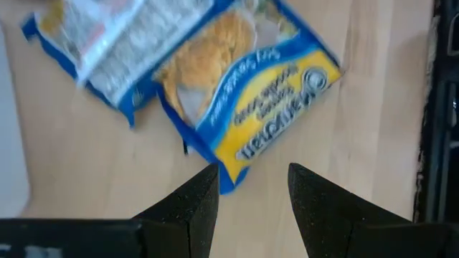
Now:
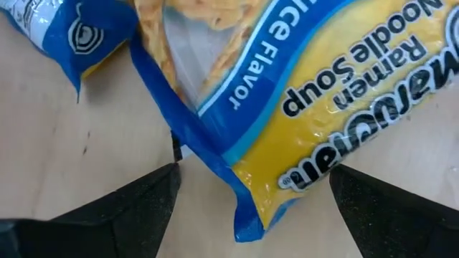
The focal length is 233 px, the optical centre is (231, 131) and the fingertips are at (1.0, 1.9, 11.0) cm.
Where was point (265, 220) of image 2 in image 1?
[233, 178]
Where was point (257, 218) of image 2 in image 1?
[228, 176]
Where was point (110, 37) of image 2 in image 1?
[146, 97]
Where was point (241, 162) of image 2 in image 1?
[217, 149]
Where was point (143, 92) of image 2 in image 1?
[163, 123]
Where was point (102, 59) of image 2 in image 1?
[142, 108]
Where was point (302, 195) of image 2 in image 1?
[249, 163]
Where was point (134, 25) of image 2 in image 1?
[162, 92]
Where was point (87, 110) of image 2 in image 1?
[132, 135]
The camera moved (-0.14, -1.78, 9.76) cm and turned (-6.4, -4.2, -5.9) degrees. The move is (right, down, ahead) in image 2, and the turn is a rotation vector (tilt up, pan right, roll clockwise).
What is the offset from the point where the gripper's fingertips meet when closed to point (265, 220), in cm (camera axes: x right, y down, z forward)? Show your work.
In image 1: (233, 178)
Lens distortion: small
With the camera's turn undone = (233, 178) rotated by (6.4, 4.2, 5.9) degrees = (246, 152)
Parallax in y = 152 - 220 = -68 px
Pixels from centre = 152 - 131 = 21 px
Depth = (focal length * move down - pixels from centre * move ahead) / parallax = (233 * (-1.78) - 21 * 9.76) / (-68) = (-414.74 - 204.96) / (-68) = -619.7 / (-68) = 9.1 cm
Right of the camera = (x - centre x) * depth / focal length = (265 - 231) * 9.1 / 233 = 1.3 cm
Down from the camera = (y - centre y) * depth / focal length = (220 - 131) * 9.1 / 233 = 3.5 cm
From the fingertips = (right, down, depth) - fingertips = (1.3, 3.5, 9.1) - (1.0, 1.9, 11.0) = (0.3, 1.6, -1.9) cm
If I closed now, would that point be between the fingertips? yes
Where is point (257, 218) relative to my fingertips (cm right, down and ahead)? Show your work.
In image 1: (228, 176)
Lens distortion: small
With the camera's turn undone = (228, 176) rotated by (6.4, 4.2, 5.9) degrees = (242, 150)
Parallax in y = 150 - 218 = -68 px
Pixels from centre = 150 - 131 = 19 px
Depth = (focal length * move down - pixels from centre * move ahead) / parallax = (233 * (-1.78) - 19 * 9.76) / (-68) = (-414.74 - 185.44) / (-68) = -600.18 / (-68) = 8.8 cm
Right of the camera = (x - centre x) * depth / focal length = (257 - 231) * 8.8 / 233 = 1.0 cm
Down from the camera = (y - centre y) * depth / focal length = (218 - 131) * 8.8 / 233 = 3.3 cm
From the fingertips = (right, down, depth) - fingertips = (1.0, 3.3, 8.8) - (1.0, 1.9, 11.0) = (0.0, 1.4, -2.2) cm
If I closed now, would that point be between the fingertips? yes
